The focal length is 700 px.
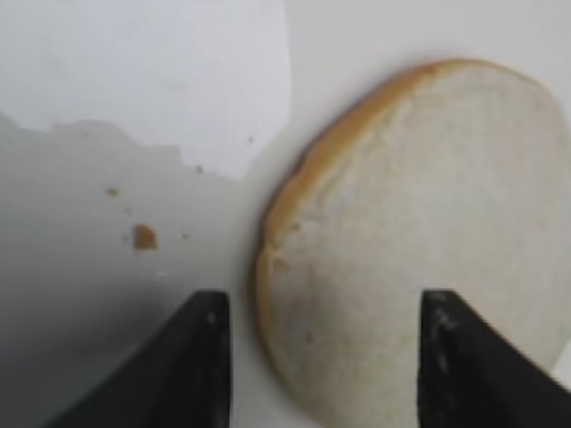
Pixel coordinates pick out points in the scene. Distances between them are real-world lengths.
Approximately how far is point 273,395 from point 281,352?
0.02 metres

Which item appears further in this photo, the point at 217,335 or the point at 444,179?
the point at 444,179

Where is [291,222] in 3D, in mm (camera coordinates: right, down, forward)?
(1, 2, 138)

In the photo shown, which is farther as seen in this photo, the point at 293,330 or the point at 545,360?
the point at 545,360

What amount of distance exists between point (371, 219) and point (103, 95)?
0.190 ft

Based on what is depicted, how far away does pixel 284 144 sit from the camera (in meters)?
0.14

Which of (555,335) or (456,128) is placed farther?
(555,335)

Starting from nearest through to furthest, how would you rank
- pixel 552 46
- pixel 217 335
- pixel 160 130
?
pixel 217 335 → pixel 160 130 → pixel 552 46

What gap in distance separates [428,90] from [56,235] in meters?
0.08

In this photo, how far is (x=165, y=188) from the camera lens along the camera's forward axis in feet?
0.44

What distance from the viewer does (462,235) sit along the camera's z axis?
0.16 metres

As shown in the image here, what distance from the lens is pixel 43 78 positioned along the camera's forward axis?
118mm

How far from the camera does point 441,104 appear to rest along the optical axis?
0.15 meters

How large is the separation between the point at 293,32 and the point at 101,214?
50 millimetres

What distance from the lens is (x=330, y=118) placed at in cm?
14.6

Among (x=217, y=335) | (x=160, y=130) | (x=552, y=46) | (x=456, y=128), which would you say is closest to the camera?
(x=217, y=335)

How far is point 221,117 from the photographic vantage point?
13.5 centimetres

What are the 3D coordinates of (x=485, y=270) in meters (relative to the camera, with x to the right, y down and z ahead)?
(0.047, 0.013, 0.164)

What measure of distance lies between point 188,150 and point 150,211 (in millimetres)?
13

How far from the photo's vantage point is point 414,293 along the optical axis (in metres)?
0.16

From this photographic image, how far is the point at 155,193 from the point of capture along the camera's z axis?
132 mm

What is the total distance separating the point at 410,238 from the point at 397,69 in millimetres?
37

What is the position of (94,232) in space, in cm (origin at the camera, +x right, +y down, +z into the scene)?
(-3.4, 0.3, 12.9)
